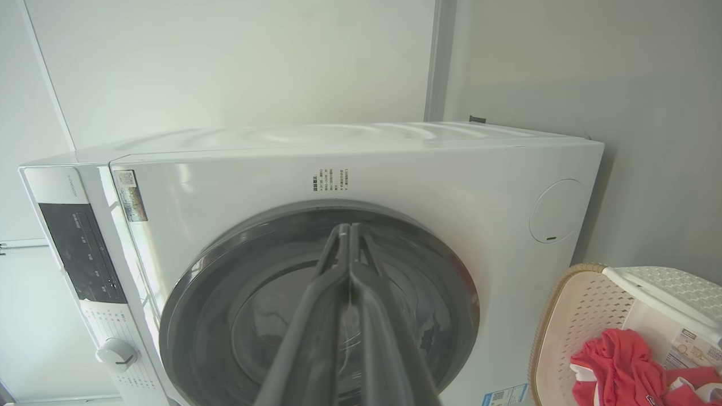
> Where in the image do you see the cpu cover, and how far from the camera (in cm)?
This photo doesn't show any cpu cover.
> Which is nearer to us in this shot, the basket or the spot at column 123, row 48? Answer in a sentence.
Measured from the camera, the closer of the basket and the spot at column 123, row 48 is the basket.
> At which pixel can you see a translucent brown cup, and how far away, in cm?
I don't see any translucent brown cup in this image.
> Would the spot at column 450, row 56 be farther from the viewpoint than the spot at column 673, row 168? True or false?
True.
